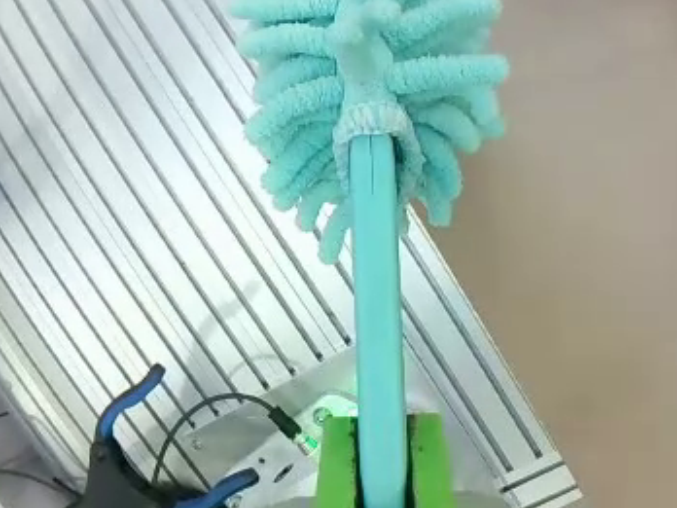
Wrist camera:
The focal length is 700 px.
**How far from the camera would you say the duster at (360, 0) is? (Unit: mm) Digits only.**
142

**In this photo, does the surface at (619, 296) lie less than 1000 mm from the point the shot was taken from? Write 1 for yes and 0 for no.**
1

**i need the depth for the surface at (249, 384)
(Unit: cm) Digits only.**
61.9

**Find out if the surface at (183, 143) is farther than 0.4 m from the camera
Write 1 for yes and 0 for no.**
1

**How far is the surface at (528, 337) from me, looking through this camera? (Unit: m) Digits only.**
0.419

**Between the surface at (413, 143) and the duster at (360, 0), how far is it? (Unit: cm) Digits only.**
3.2

